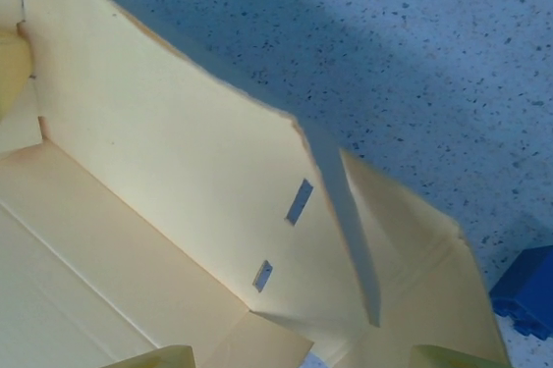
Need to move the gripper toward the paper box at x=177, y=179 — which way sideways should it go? Left.
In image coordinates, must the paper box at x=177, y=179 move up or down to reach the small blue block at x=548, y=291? Down.
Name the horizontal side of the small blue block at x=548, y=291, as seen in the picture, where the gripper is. Left.
